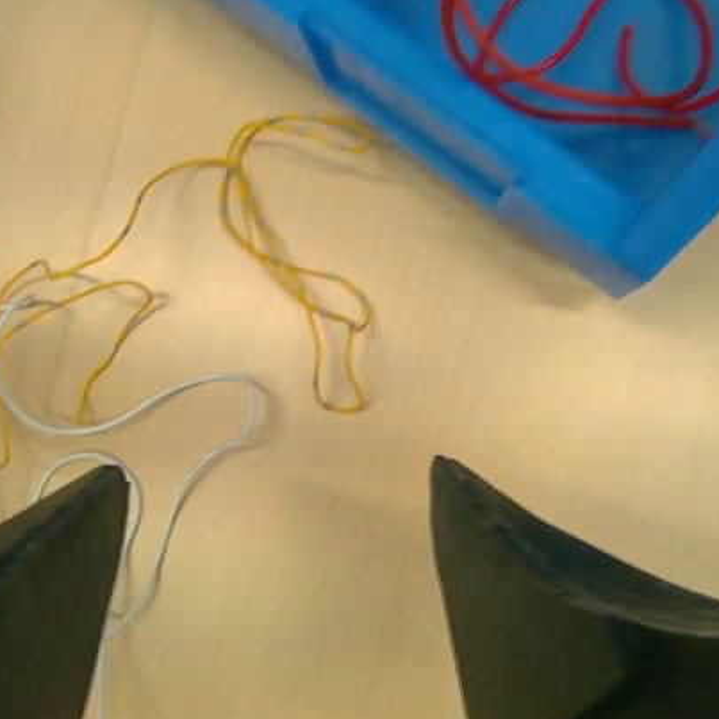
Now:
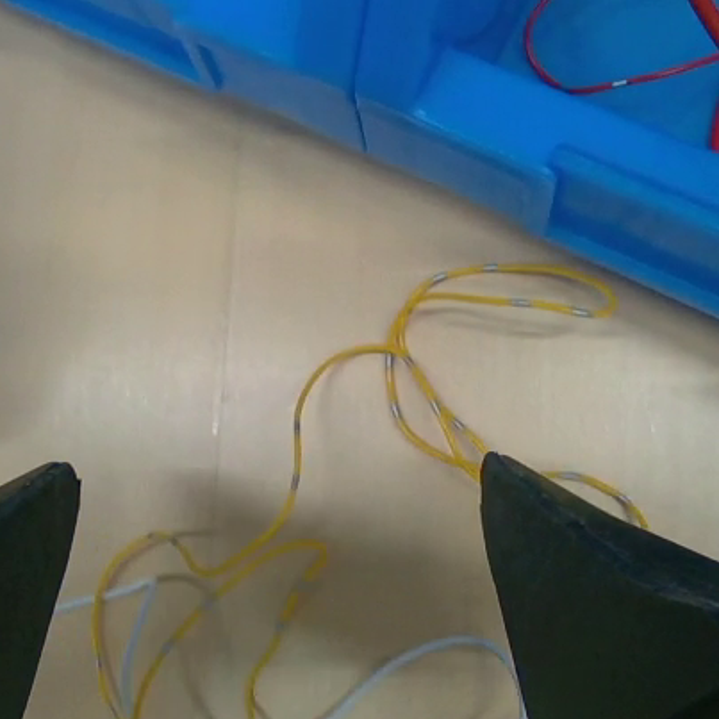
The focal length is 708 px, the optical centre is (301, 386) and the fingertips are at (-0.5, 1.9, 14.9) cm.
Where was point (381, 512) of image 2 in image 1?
[197, 277]
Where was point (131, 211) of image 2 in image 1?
[71, 28]
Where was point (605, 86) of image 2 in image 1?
out of view
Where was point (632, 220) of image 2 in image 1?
[357, 78]
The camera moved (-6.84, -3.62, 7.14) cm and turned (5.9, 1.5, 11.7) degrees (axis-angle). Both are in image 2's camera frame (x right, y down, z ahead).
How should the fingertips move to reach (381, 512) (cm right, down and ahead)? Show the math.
Match in image 1: (197, 277)
Lens distortion: small
With the camera's turn undone = (197, 277) rotated by (-5.9, -1.5, -11.7) degrees = (167, 375)
Disparity in x = 167 - 381 = -214 px
Pixels from centre = 167 - 301 = -134 px
Depth = (focal length * move right - pixels from centre * move ahead) / disparity = (708 * (-6.84) - (-134) * 7.14) / (-214) = (-4842.72 - (-956.76)) / (-214) = -3885.96 / (-214) = 18.2 cm
Right of the camera = (x - centre x) * depth / focal length = (381 - 301) * 18.2 / 708 = 2.1 cm
Down from the camera = (y - centre y) * depth / focal length = (512 - 386) * 18.2 / 708 = 3.2 cm
From the fingertips = (right, down, depth) - fingertips = (2.1, 3.2, 18.2) - (-0.5, 1.9, 14.9) = (2.6, 1.3, 3.3) cm
Would closing now pinch that exact spot? no
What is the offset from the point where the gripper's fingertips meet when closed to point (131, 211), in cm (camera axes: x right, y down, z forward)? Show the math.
Match in image 1: (71, 28)
Lens distortion: small
With the camera's turn undone = (71, 28) rotated by (-5.9, -1.5, -11.7) degrees = (2, 165)
Disparity in x = 2 - 131 = -129 px
Pixels from centre = 2 - 301 = -299 px
Depth = (focal length * move right - pixels from centre * move ahead) / disparity = (708 * (-6.84) - (-299) * 7.14) / (-129) = (-4842.72 - (-2134.86)) / (-129) = -2707.86 / (-129) = 21.0 cm
Right of the camera = (x - centre x) * depth / focal length = (131 - 301) * 21.0 / 708 = -5.0 cm
Down from the camera = (y - centre y) * depth / focal length = (211 - 386) * 21.0 / 708 = -5.2 cm
From the fingertips = (right, down, depth) - fingertips = (-5.0, -5.2, 21.0) - (-0.5, 1.9, 14.9) = (-4.5, -7.1, 6.1) cm
Would closing now pinch that exact spot? no
